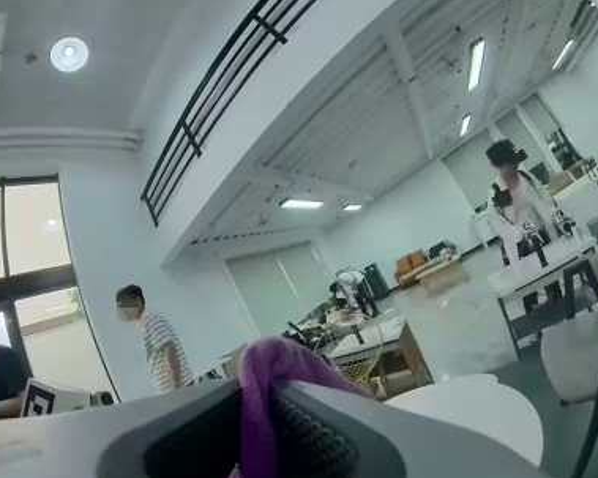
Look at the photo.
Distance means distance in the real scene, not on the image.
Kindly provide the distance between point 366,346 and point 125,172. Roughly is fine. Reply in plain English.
Point 366,346 and point 125,172 are 419 centimetres apart.
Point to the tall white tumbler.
I don't see the tall white tumbler anywhere in the frame.
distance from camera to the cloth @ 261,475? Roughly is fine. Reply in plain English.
The estimated depth of the cloth @ 261,475 from the camera is 7 centimetres.
